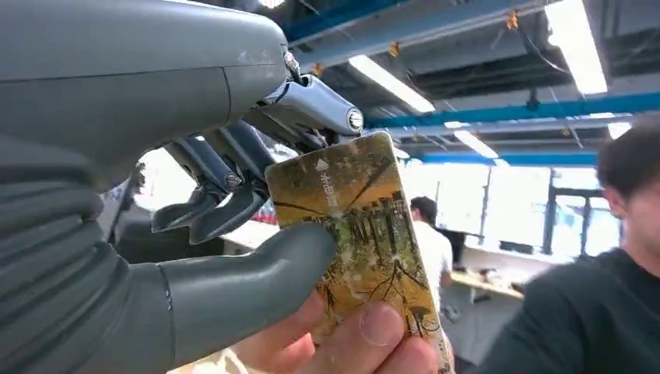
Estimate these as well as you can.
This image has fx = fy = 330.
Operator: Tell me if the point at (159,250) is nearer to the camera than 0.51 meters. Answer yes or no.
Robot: No.
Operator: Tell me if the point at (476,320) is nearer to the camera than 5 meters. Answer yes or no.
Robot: Yes.
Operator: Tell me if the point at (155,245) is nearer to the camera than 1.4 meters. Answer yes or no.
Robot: Yes.
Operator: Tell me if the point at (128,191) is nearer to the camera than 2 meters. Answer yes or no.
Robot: Yes.
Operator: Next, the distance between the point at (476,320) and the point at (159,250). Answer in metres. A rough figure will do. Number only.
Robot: 2.17
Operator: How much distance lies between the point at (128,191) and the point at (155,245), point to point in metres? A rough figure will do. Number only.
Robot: 0.47
